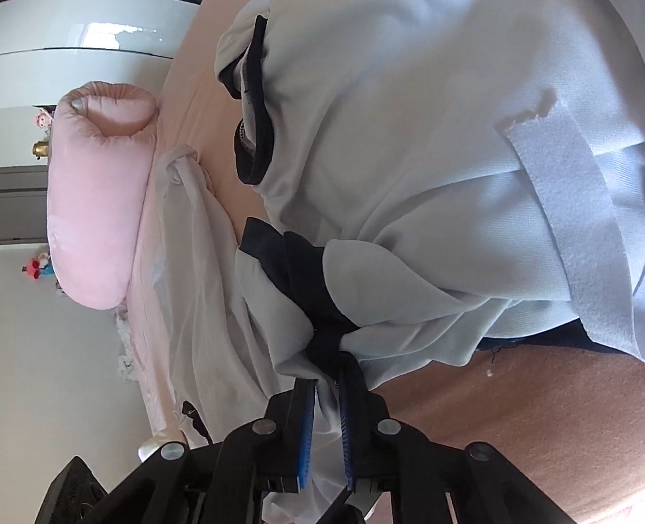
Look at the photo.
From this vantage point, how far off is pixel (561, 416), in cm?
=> 6.5
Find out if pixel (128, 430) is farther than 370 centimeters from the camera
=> No
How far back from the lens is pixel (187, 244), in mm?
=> 304
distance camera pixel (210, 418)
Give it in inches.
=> 8.0
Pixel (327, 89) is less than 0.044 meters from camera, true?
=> No
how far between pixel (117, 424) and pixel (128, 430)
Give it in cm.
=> 10.0
